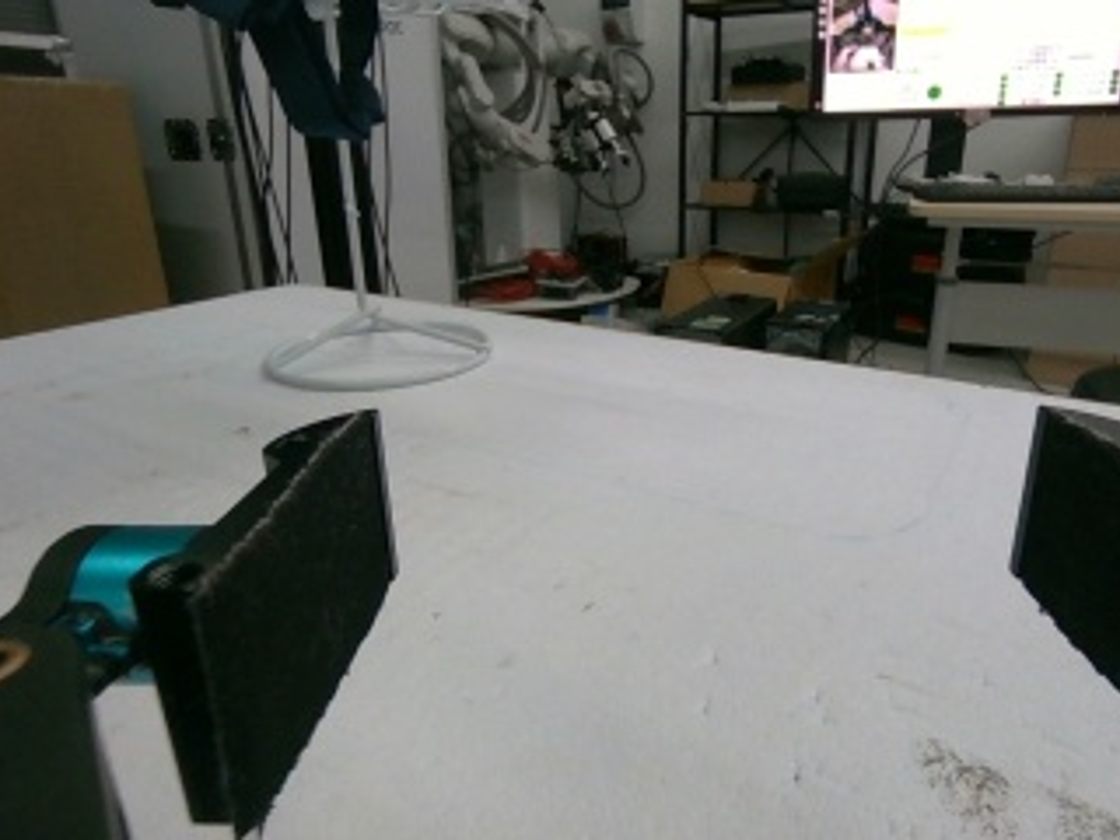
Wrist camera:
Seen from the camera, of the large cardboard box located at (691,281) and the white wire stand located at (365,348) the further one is the large cardboard box.
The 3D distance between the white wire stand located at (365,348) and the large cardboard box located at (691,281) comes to 228.6cm.
